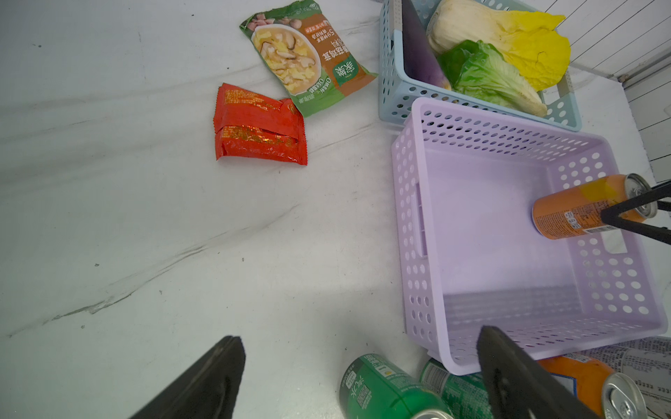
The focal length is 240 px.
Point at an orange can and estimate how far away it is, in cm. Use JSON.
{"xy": [564, 213], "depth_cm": 32.4}
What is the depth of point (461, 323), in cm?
30.0
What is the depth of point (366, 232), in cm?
29.0
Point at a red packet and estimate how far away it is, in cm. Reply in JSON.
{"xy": [259, 125], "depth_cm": 25.6}
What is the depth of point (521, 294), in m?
0.339
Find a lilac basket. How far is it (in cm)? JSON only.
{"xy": [569, 297], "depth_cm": 35.4}
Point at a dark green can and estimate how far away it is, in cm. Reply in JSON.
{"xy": [381, 391], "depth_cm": 18.2}
